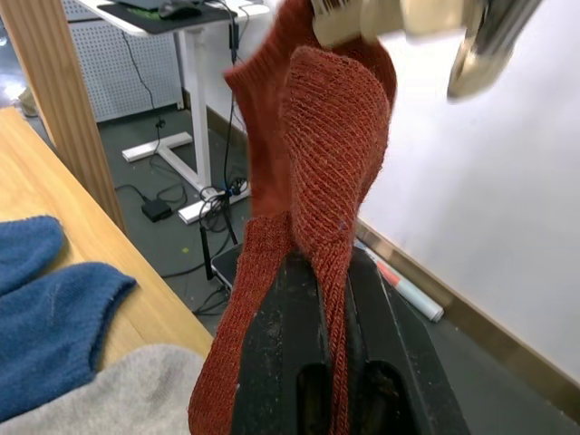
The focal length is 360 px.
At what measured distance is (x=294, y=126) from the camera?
83 millimetres

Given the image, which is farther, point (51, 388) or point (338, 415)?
point (51, 388)

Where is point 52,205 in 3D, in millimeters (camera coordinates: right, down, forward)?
(-215, -12, 320)

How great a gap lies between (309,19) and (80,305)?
0.228 meters

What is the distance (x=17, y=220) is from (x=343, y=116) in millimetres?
318

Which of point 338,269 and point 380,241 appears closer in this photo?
point 338,269

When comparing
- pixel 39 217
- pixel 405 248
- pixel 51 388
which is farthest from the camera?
pixel 405 248

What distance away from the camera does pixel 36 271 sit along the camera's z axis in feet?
0.844

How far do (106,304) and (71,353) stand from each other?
0.035 meters

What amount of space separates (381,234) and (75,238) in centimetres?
95.0

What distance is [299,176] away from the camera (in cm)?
8.0

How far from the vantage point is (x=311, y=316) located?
0.063 m

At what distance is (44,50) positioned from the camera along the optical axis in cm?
33.6

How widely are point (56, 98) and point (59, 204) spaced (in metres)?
0.121

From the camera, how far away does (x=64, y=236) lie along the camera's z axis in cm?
29.1

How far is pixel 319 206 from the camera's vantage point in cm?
7.6

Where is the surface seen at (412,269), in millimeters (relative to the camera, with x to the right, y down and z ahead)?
(379, 155, 1070)

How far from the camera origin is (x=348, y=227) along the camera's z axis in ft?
0.247

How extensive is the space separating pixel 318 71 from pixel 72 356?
0.733ft

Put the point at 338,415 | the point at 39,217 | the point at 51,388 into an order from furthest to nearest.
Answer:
1. the point at 39,217
2. the point at 51,388
3. the point at 338,415

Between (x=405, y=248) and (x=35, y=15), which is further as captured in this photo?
(x=405, y=248)

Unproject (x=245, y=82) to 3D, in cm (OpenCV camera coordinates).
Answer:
(-1.8, -5.7, 14.7)

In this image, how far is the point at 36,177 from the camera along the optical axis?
352 mm
